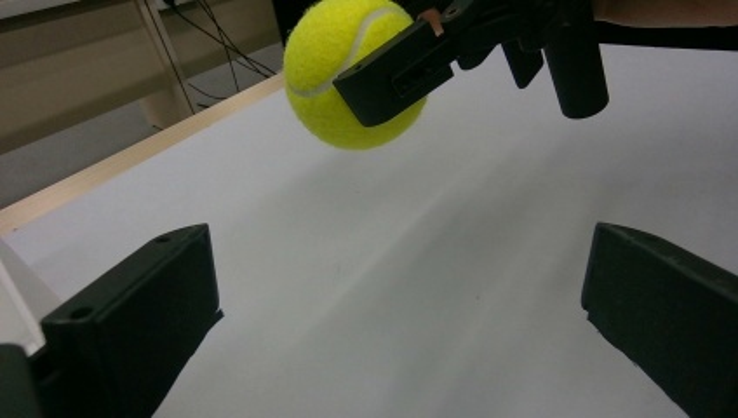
Input: what is distance between the yellow tennis ball at (x=324, y=56) and pixel (x=340, y=298)
In inches, please.
Output: ~5.7in.
Input: what is distance between pixel (x=279, y=77) and pixel (x=429, y=218)
In inches, please.
Output: ~16.8in.
Input: what is distance between pixel (x=437, y=103) and pixel (x=68, y=136)
In inches, please.
Output: ~88.7in.
Input: what is distance between pixel (x=404, y=96) and pixel (x=496, y=303)
In inches, please.
Output: ~5.6in.
Input: distance from camera to pixel (x=279, y=77)? In inches, please.
Output: ~23.6in.
Input: Where along the depth axis is the yellow tennis ball at (x=324, y=56), counting from the camera? In inches, please.
Output: ~5.8in.
